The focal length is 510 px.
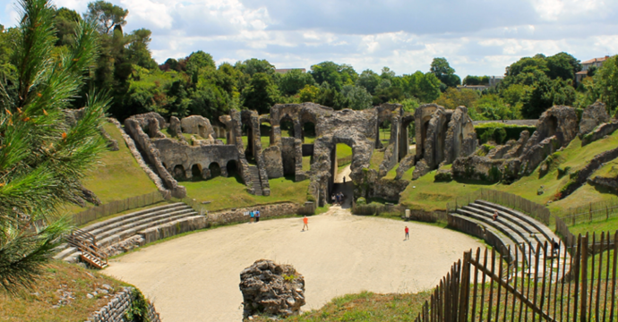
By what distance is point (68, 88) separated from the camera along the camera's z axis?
15.3 feet

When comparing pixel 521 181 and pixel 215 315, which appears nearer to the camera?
pixel 215 315

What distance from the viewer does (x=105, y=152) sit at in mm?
5101

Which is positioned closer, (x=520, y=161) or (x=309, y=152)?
(x=520, y=161)

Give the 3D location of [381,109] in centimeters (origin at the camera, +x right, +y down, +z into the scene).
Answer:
(596, -419, 4116)

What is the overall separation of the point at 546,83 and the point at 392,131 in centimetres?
2498

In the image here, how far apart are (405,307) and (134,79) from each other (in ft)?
153

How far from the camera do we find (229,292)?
725 inches

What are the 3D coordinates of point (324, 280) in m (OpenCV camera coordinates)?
(0.60, 4.47, 19.11)

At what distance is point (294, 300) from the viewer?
40.4ft

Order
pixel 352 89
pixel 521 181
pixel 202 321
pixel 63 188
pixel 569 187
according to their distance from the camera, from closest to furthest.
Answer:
pixel 63 188, pixel 202 321, pixel 569 187, pixel 521 181, pixel 352 89

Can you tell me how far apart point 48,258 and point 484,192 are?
83.7 ft

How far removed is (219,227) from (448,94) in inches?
2202

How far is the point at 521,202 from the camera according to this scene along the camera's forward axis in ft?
78.2

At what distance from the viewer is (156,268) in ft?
69.5

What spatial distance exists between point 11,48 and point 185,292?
15126mm

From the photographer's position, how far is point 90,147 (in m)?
4.65

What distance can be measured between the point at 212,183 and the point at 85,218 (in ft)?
33.1

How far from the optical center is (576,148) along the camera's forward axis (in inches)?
1171

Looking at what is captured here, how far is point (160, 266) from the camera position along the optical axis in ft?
70.3

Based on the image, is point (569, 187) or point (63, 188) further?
point (569, 187)

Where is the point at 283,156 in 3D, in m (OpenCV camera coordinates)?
(-1.84, -0.36, 37.53)

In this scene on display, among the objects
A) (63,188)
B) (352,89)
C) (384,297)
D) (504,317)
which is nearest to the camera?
(63,188)
